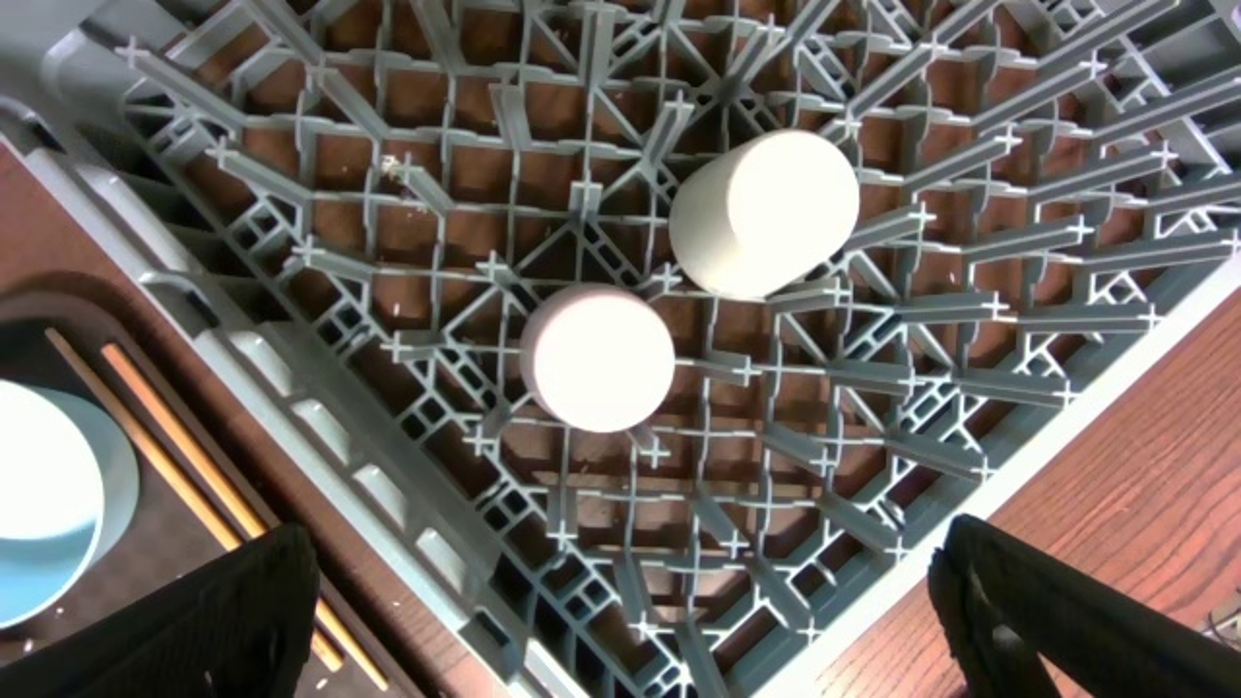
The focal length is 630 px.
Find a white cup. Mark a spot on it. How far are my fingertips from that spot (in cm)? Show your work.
Where the fingertips would meet: pixel (613, 577), depth ≈ 9.5 cm
White cup: pixel (764, 206), depth ≈ 25.7 cm
Ahead = object depth − fingertip depth = 25.7 − 9.5 = 16.2 cm
Right of the fingertips ≈ 6.2 cm
Down from the fingertips ≈ -9.2 cm
Straight-line distance = √(ahead² + right² + down²) = √(16.2² + 6.2² + (-9.2)²) = 19.6 cm
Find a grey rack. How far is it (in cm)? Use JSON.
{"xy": [1088, 134], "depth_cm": 36.1}
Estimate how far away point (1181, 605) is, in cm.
39.0
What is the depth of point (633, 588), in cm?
32.6
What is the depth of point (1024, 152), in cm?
36.6
